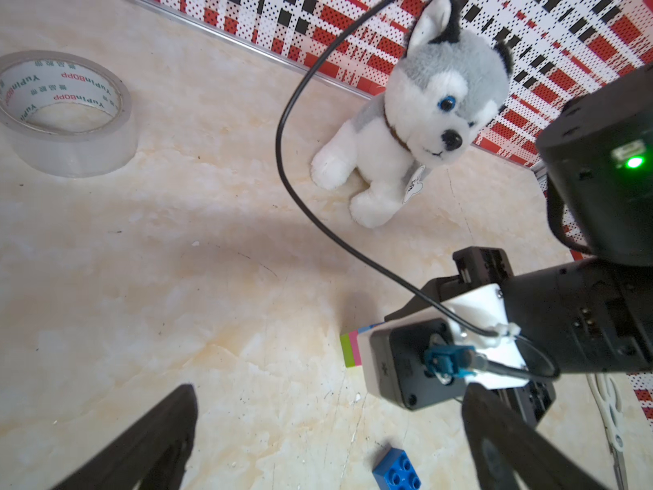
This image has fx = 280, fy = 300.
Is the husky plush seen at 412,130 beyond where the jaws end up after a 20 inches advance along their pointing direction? no
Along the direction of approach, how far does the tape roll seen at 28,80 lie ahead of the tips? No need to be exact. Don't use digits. eight inches
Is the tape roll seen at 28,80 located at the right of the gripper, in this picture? no
